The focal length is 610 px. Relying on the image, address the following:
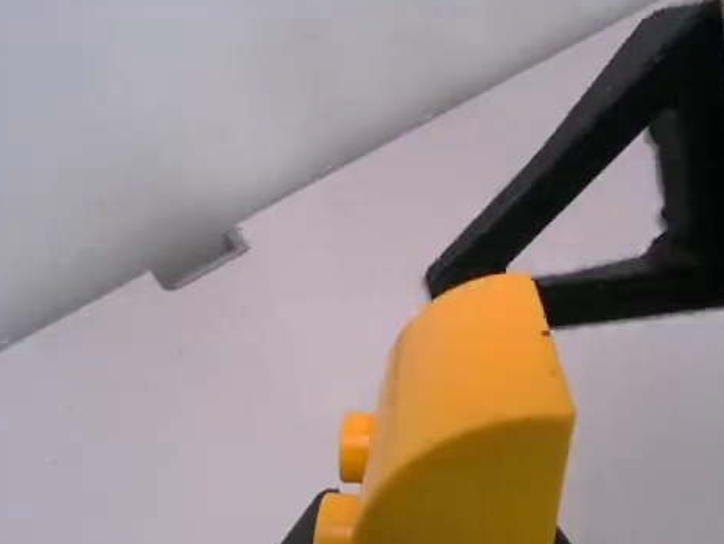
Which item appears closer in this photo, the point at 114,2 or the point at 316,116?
the point at 114,2

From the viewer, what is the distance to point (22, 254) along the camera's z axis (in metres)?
0.41

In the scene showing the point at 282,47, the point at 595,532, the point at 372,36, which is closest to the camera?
the point at 595,532

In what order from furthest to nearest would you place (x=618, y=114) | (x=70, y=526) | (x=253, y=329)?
(x=253, y=329) > (x=70, y=526) > (x=618, y=114)

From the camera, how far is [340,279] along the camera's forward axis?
417mm

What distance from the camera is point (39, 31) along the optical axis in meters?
0.35

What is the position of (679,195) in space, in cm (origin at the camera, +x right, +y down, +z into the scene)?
(6.9, -1.7, 12.6)

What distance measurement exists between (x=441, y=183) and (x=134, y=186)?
220 mm

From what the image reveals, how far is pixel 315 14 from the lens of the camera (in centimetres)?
43.9

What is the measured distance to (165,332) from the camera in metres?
0.41

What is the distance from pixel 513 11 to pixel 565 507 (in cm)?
43.4

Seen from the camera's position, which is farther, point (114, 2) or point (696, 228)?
point (114, 2)

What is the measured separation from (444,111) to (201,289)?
279 millimetres

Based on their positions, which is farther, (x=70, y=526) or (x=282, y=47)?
(x=282, y=47)

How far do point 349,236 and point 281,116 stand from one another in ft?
0.35

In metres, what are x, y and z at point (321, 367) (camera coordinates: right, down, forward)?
(-0.024, 0.058, 0.370)

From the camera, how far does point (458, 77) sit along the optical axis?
549 mm

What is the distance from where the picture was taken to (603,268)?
13.2cm

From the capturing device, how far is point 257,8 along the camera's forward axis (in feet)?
1.36

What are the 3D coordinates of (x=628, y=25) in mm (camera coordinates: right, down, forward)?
(272, -252, 606)

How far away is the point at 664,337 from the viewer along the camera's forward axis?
1.146 feet

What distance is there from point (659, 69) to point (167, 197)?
1.284 ft
